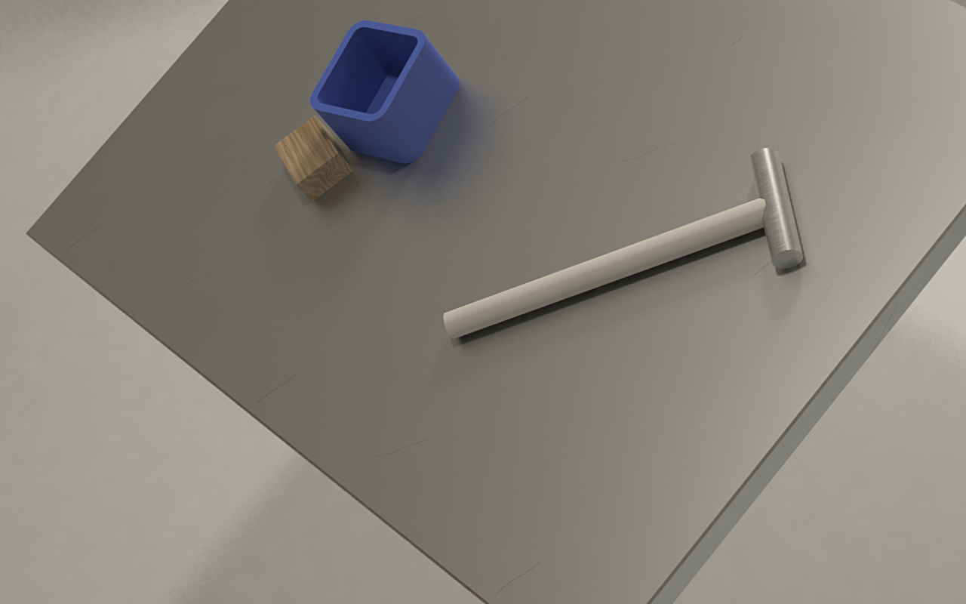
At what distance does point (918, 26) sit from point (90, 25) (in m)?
2.095

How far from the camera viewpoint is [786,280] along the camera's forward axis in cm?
179.2

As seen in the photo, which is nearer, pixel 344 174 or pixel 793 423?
pixel 793 423

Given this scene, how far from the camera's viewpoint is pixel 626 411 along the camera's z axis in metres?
1.798

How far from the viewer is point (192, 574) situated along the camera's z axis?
9.694ft

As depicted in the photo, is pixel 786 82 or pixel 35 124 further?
pixel 35 124

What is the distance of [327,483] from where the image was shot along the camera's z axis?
9.605 feet

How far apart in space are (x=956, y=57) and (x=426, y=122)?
0.511 meters

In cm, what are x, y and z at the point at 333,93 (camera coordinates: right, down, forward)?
(-14.5, -20.2, 206.5)

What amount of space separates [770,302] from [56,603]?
157.3cm

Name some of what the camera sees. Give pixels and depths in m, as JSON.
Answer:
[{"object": "bin", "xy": [373, 81], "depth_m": 2.107}]

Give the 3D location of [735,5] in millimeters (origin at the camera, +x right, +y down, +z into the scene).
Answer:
(233, -274, 1968)

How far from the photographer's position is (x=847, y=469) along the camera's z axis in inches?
101.66

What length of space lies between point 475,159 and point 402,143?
0.236ft

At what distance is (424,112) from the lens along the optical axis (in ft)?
6.694

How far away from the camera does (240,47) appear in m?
2.245

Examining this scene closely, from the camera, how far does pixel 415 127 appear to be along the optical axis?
2034 mm

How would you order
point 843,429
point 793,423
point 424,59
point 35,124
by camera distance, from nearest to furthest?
point 793,423, point 424,59, point 843,429, point 35,124
